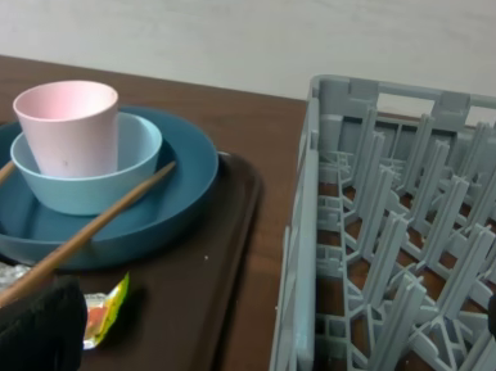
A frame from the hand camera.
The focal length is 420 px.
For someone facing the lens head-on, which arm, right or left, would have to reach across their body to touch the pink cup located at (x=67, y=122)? left
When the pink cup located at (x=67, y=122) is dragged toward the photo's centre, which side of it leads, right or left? right
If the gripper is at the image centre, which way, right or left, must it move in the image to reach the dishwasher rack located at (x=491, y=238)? right
